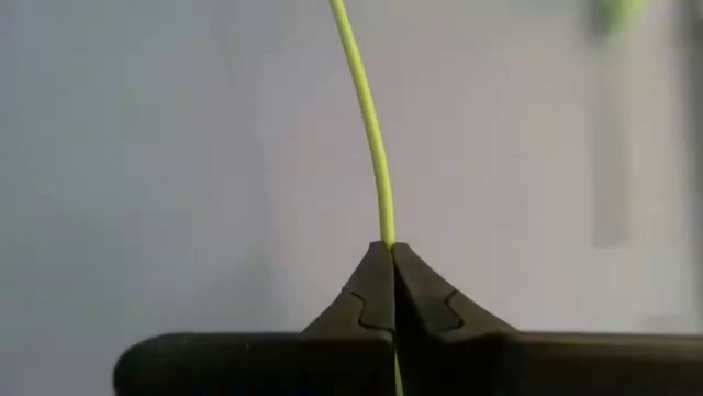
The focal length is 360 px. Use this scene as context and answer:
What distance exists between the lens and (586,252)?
274mm

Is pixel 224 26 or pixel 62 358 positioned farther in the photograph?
pixel 224 26

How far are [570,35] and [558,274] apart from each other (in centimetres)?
21.3

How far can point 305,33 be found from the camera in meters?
0.22

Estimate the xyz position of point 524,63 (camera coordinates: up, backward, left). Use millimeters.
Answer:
(110, -287, -135)

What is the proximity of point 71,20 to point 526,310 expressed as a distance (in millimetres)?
316

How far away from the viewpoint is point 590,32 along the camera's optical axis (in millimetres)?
324

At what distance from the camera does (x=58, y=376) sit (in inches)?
5.82

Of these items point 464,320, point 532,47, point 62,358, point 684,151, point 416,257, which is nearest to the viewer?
point 464,320

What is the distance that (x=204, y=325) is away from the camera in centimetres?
17.1

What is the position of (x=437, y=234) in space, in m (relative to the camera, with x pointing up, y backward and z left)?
(-0.024, -0.229, -0.051)

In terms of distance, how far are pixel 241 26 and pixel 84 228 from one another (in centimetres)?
13.6

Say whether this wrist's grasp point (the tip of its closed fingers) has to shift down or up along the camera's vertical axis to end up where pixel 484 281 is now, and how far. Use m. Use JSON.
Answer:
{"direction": "down", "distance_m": 0.037}

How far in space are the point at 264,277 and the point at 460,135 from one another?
0.533 ft

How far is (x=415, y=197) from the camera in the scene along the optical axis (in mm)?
228

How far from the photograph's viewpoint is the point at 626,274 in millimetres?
286

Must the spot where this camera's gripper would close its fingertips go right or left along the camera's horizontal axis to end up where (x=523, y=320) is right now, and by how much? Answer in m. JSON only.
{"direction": "right", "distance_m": 0.102}

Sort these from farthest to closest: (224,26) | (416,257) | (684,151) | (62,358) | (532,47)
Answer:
1. (684,151)
2. (532,47)
3. (224,26)
4. (62,358)
5. (416,257)

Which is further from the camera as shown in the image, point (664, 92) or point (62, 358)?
point (664, 92)

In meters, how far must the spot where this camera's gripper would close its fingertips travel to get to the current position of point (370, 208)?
0.11

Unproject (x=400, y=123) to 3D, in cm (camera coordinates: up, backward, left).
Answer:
(4.9, -23.4, -2.7)

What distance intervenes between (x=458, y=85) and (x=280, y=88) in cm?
13.0

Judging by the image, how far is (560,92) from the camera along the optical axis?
29.6cm

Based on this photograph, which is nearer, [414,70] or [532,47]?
[414,70]

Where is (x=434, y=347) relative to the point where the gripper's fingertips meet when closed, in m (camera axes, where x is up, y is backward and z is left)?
(-0.007, 0.050, -0.002)

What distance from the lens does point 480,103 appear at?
262 mm

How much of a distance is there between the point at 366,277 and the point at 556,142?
26.6 centimetres
